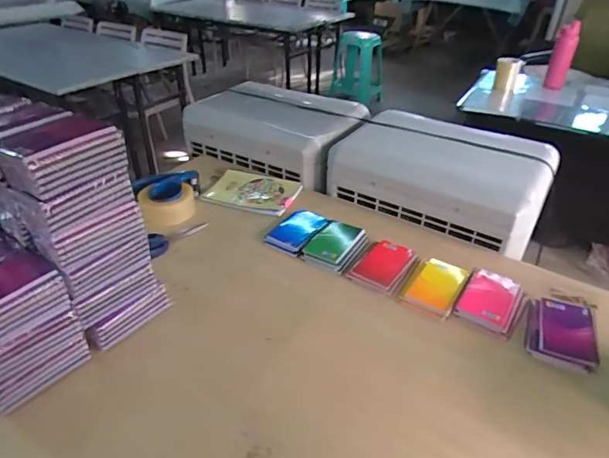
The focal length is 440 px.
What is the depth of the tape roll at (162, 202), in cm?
104.5
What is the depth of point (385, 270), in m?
0.874
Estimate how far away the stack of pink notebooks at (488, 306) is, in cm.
79.8
